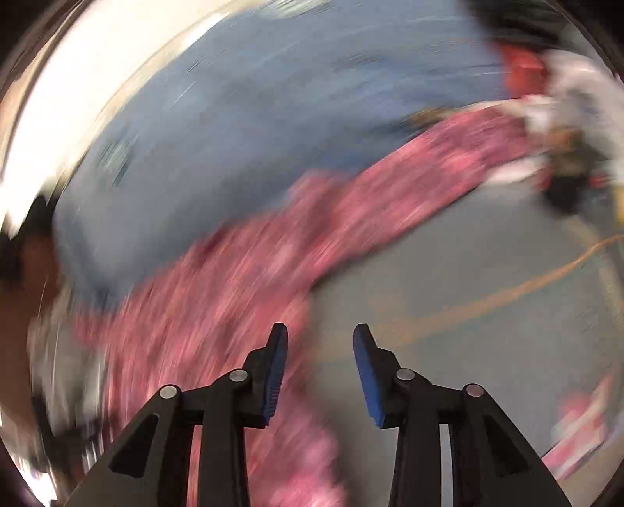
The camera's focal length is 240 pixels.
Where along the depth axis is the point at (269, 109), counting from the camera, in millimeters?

I'd say 353 mm.

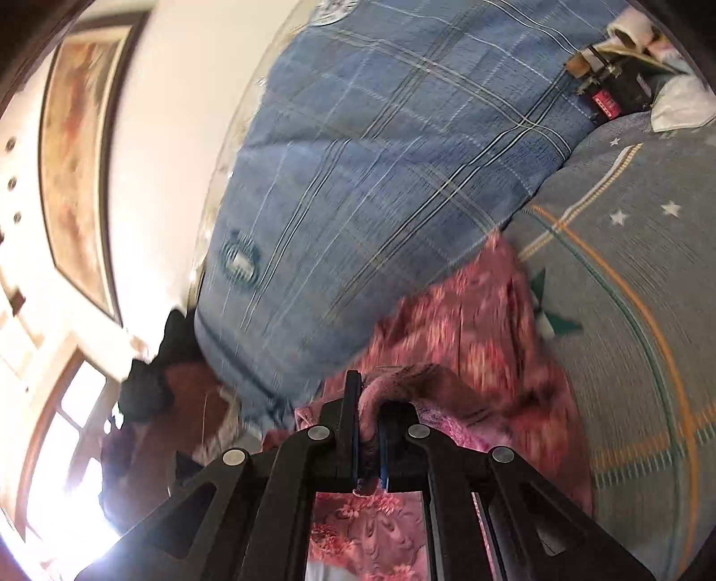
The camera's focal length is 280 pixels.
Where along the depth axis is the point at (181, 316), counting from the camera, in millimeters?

I'd say 902 mm.

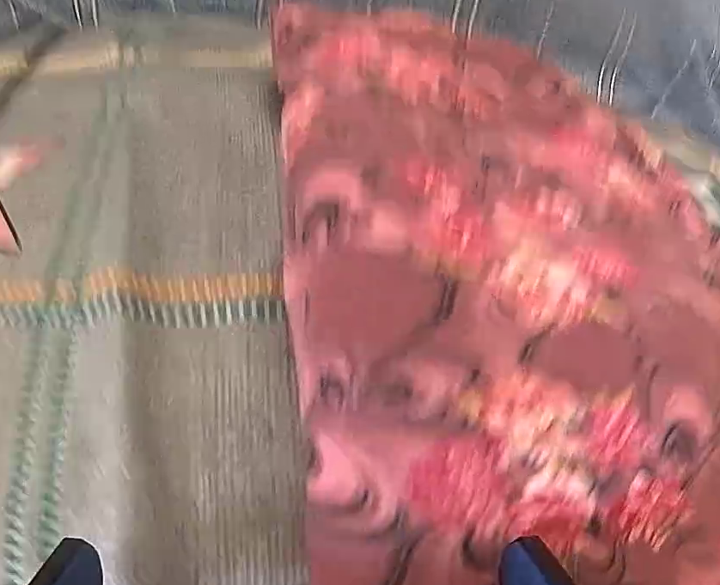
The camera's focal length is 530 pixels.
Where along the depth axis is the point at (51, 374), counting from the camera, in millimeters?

I'd say 128 mm.

